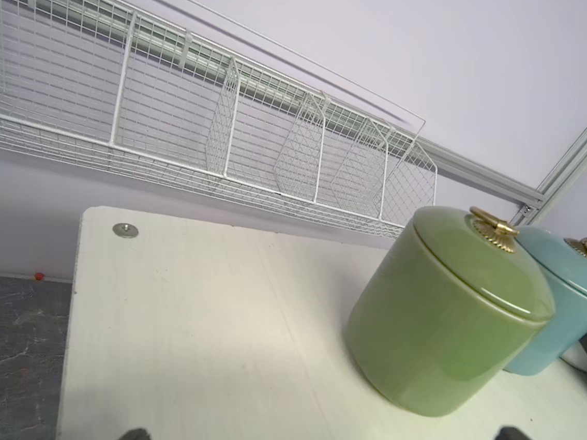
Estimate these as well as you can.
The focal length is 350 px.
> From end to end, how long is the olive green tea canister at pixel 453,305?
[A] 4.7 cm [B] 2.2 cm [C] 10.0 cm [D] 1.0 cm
[C]
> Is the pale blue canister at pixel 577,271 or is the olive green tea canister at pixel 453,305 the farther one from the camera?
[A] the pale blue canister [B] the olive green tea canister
[A]
